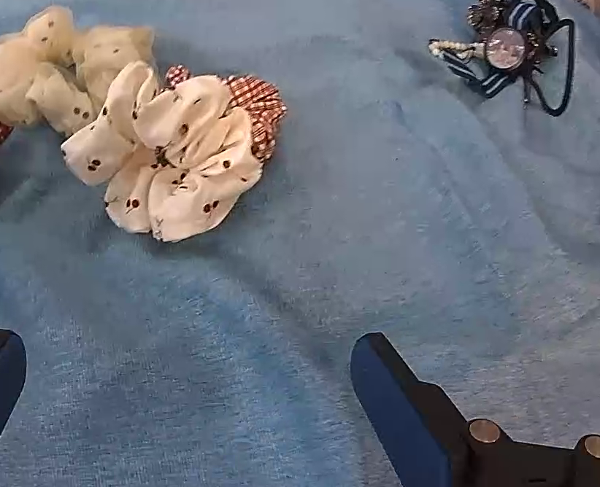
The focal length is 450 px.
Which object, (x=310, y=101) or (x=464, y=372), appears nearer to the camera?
(x=464, y=372)

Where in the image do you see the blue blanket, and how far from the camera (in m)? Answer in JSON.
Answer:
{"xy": [196, 365], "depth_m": 0.174}

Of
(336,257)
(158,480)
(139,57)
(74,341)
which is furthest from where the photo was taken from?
(139,57)

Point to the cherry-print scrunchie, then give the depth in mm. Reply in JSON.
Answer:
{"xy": [182, 154], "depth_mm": 184}

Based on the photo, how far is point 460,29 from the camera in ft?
1.16

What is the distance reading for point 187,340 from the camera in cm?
17.9

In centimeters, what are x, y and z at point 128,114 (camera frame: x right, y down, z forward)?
(-7.0, -5.4, 17.1)

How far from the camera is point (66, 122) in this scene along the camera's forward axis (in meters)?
0.24

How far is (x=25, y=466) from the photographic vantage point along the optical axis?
138mm

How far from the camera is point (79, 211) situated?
8.63 inches

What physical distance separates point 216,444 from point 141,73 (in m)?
0.15

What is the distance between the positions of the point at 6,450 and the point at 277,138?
21.4cm

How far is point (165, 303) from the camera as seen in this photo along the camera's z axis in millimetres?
189

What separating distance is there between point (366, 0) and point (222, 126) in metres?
0.27

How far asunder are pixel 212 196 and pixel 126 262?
5.5cm

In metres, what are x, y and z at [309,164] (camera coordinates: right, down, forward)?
(0.006, -0.043, 0.246)

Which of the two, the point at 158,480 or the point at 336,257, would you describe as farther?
the point at 336,257

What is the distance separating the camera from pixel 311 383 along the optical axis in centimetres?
17.0

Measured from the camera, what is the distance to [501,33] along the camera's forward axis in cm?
30.7
